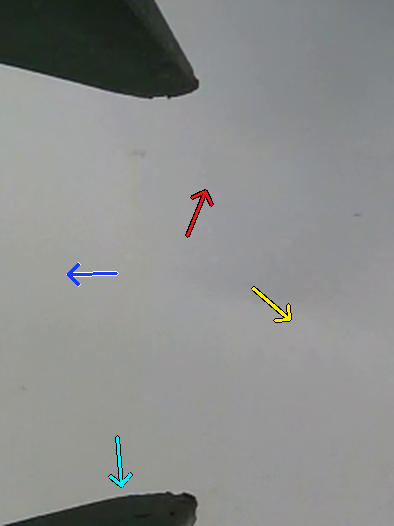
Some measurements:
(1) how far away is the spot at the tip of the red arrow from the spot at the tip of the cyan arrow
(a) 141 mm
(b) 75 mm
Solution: (a)
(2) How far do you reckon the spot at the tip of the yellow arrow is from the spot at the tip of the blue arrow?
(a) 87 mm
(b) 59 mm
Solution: (a)
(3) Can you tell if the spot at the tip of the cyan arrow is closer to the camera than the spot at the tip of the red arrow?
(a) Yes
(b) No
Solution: (b)
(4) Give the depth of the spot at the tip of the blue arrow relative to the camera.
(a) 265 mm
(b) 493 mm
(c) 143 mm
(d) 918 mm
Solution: (a)
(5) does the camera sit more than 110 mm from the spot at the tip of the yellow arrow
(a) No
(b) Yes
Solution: (b)
